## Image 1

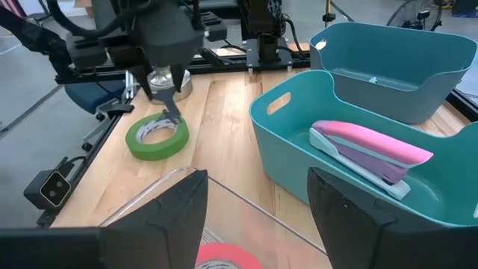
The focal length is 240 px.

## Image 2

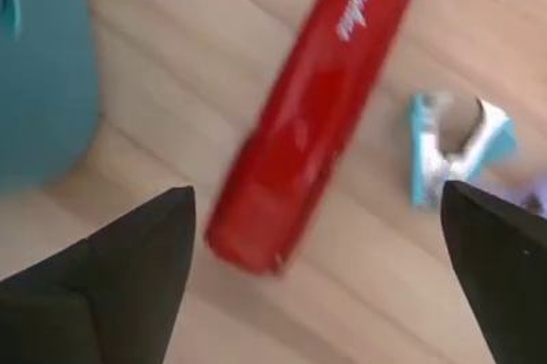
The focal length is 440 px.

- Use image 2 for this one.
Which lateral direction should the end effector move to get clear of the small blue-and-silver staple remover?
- Left.
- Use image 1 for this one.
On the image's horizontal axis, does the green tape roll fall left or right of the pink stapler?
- Left.
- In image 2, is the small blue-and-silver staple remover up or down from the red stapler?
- Down.
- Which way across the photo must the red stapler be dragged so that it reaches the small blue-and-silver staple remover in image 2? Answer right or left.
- Right.
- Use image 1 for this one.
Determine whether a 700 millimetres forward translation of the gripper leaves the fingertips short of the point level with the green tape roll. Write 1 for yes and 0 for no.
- 0
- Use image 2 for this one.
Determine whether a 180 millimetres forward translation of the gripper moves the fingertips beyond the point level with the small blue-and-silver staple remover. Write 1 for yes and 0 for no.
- 1
